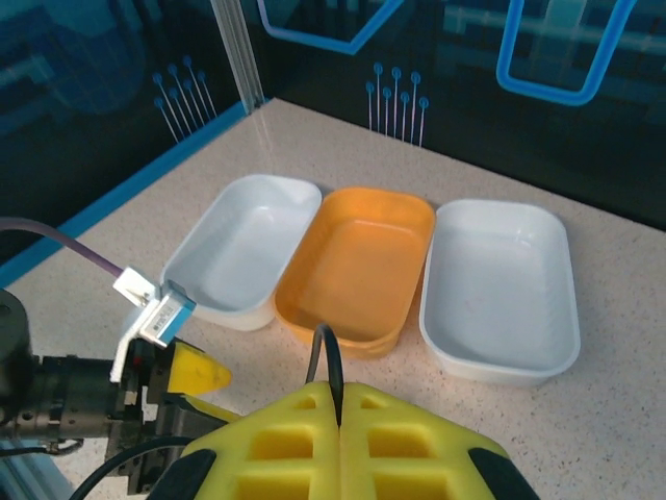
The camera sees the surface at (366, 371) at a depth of 484 mm.
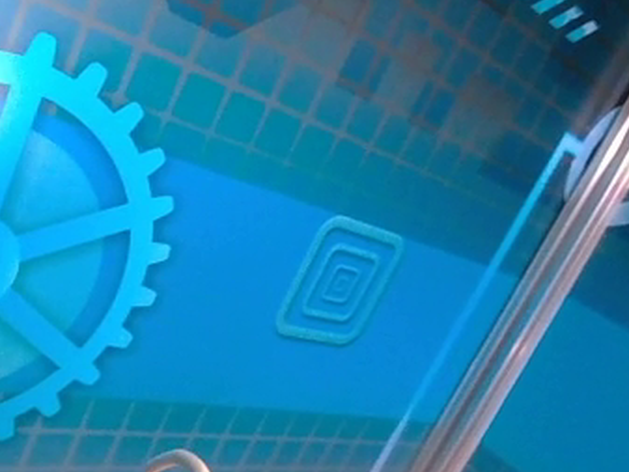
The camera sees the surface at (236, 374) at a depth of 610 mm.
